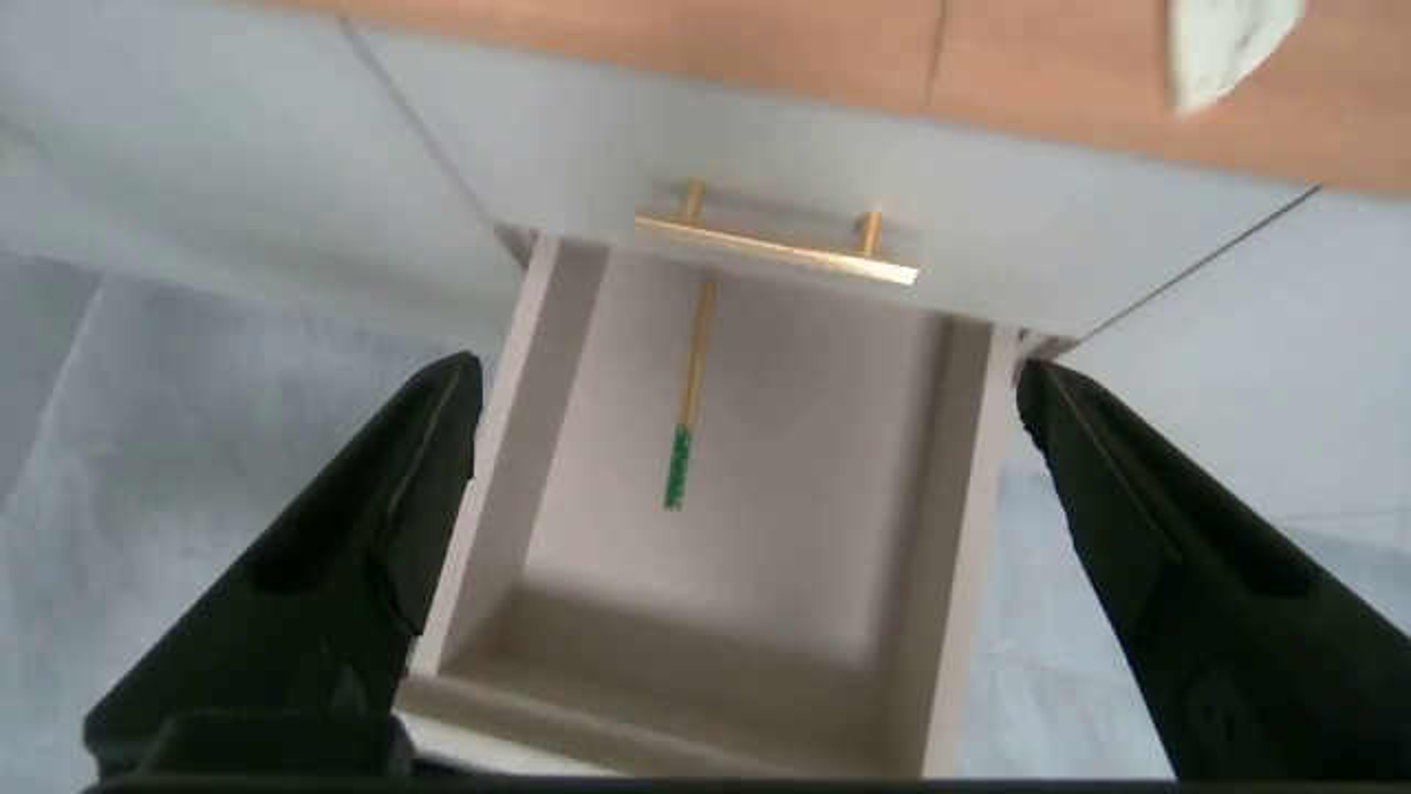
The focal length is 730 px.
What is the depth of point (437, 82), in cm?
32.3
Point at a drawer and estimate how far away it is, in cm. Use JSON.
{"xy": [1046, 230], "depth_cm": 33.9}
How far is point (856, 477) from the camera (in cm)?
60.8
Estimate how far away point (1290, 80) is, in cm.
23.3
